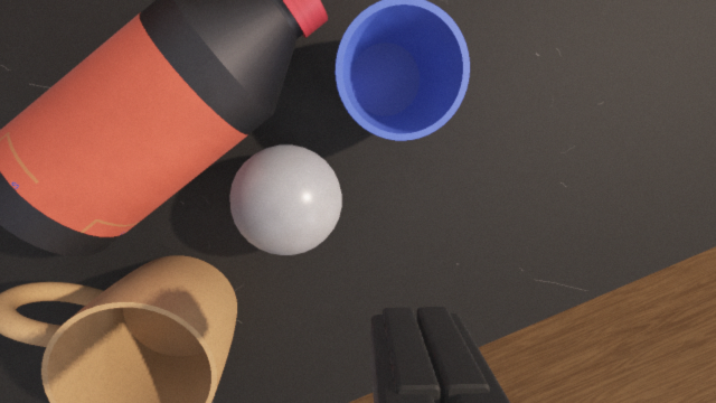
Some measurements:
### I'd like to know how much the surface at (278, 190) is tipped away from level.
23°

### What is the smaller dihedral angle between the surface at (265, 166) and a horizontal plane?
51°

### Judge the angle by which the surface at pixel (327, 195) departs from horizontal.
50°

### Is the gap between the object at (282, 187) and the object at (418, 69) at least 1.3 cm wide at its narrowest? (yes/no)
yes

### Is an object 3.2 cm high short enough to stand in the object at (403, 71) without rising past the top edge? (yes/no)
yes

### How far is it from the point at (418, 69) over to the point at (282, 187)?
10.6 cm

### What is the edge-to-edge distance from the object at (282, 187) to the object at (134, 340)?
3.6 cm

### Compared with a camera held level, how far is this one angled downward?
76°

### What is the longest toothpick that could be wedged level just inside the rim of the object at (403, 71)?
5.5 cm

